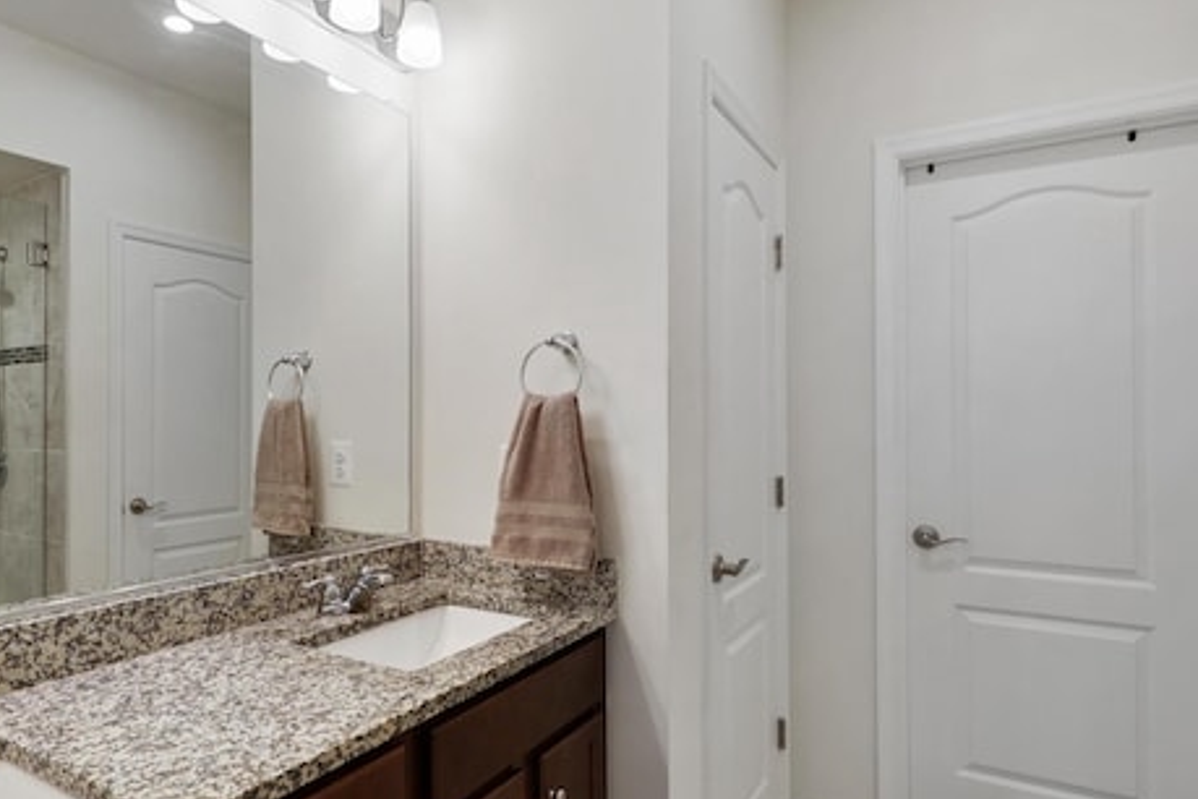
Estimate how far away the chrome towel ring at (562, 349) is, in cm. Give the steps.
Edges: (518, 367), (584, 366)
Real size ≈ 14.7 cm
Size in the image = √((584 − 518)² + (367 − 366)²) = 66 px
Focal length ≈ 760 px
Depth = focal length × real size / size in the image = 760 × 14.7 / 66 = 169.3 cm
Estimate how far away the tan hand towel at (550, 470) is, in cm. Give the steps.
Edges: (544, 395), (544, 569)
Real size ≈ 36.9 cm
Size in the image = 569 − 395 = 174 px
Depth = focal length × real size / size in the image = 760 × 36.9 / 174 = 161.2 cm
